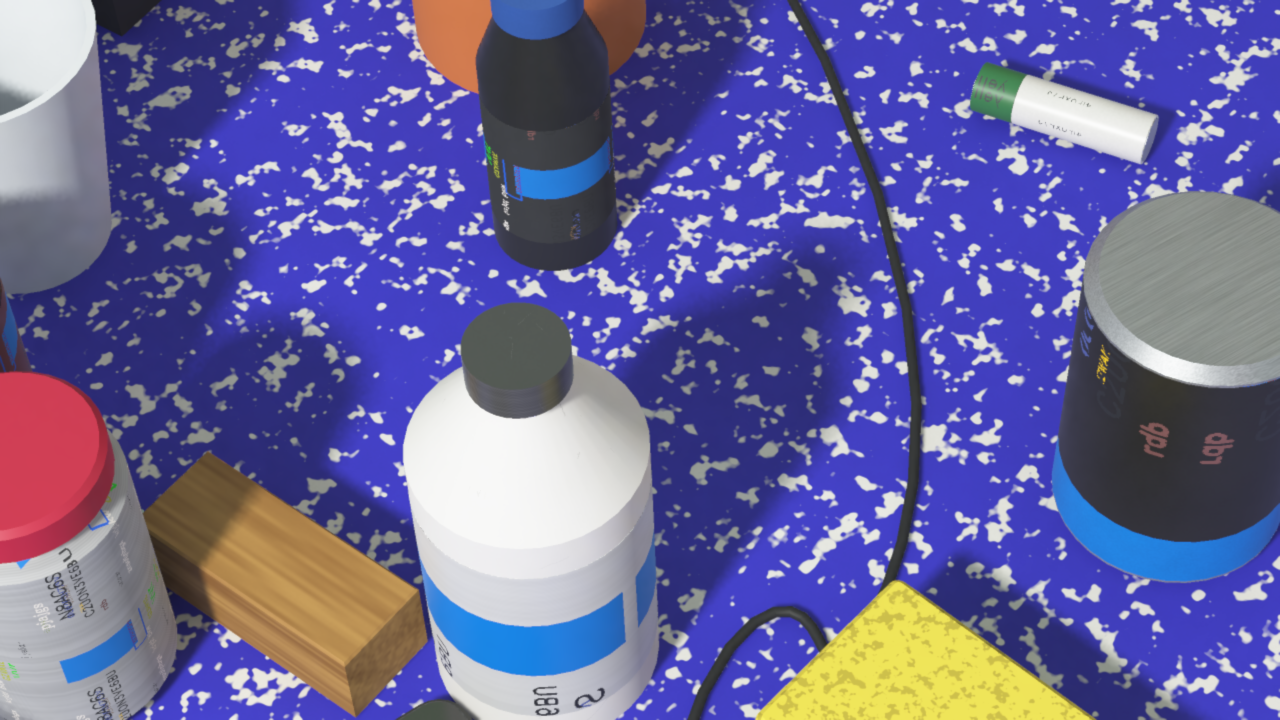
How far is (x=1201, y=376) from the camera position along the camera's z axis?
0.762 meters

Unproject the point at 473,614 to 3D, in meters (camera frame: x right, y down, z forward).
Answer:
(-0.048, 0.073, 0.770)

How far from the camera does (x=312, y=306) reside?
92.7cm

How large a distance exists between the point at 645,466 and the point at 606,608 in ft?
0.158

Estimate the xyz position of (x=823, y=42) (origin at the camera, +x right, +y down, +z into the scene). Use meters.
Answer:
(0.068, -0.118, 0.998)

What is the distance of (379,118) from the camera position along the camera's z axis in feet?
3.217

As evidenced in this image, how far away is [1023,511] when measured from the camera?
86.5cm

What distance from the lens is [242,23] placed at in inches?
39.87

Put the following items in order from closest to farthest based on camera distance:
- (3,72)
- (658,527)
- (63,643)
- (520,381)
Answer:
(520,381) → (63,643) → (658,527) → (3,72)

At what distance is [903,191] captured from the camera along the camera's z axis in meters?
0.951

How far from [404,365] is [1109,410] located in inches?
9.77

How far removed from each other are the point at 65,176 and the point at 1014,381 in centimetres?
32.5

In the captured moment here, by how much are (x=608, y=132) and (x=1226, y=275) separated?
0.731ft

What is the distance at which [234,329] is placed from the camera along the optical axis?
921 millimetres

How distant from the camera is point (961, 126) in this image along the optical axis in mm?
969

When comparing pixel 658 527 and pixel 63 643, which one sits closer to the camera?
pixel 63 643

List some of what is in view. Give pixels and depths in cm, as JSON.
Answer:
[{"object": "bottle", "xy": [547, 132], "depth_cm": 87.7}]

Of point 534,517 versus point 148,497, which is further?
point 148,497
